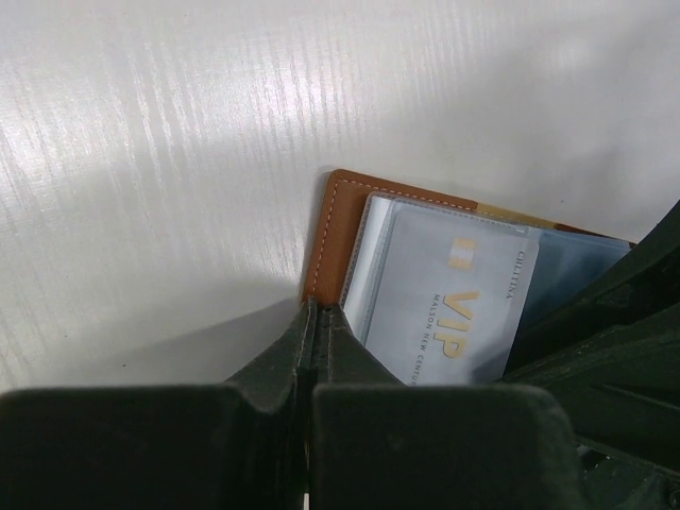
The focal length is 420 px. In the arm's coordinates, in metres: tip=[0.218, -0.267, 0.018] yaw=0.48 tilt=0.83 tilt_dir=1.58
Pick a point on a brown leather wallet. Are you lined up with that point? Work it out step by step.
Brown leather wallet: at (347, 188)
Going straight down, the gripper lands at: (317, 308)
Gap right in the image ≈ 0.010 m
Gap up in the image ≈ 0.043 m
Image right, in the arm's axes = (cos(yaw), sin(yaw)) = (cos(0.48), sin(0.48)) = (0.887, 0.462)
Image up, in the arm's axes = (-sin(yaw), cos(yaw)) = (-0.462, 0.887)
Move = gap right × image right + gap up × image up = 0.010 × (0.887, 0.462) + 0.043 × (-0.462, 0.887) = (-0.011, 0.043) m
Goal = tip + move = (0.218, -0.267) + (-0.011, 0.043) = (0.207, -0.224) m
Distance to move = √((-0.011)² + 0.043²) = 0.044 m
Lined up (within 0.02 m)? 0.044 ≥ 0.02, so no
